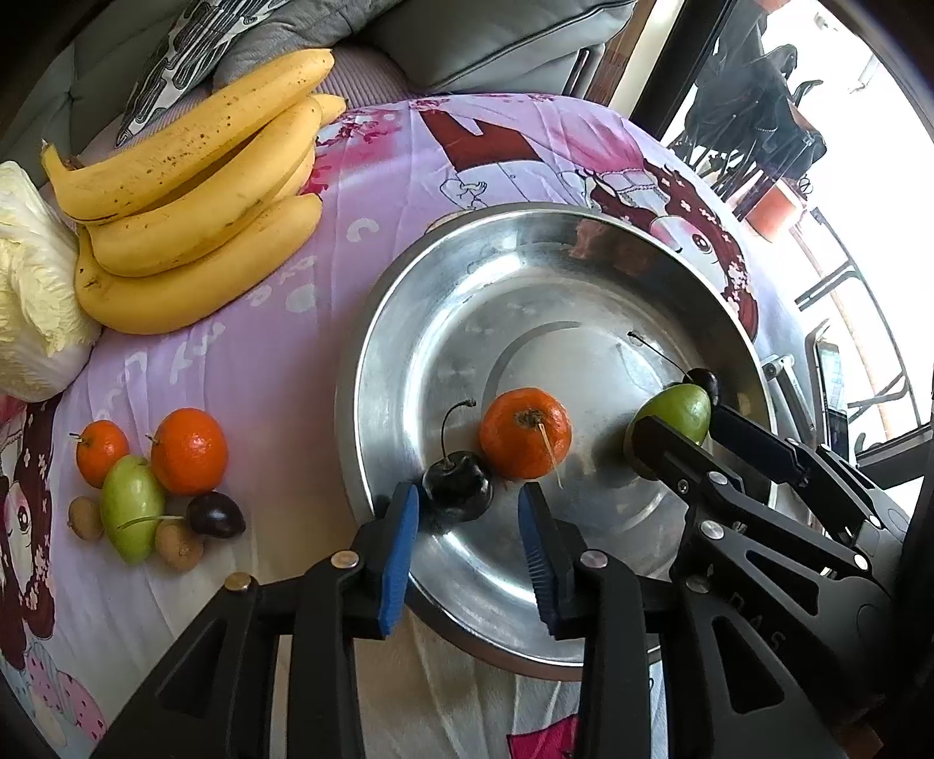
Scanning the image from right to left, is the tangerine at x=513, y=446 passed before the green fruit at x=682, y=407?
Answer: no
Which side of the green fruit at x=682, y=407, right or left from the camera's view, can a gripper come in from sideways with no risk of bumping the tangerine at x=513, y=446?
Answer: right
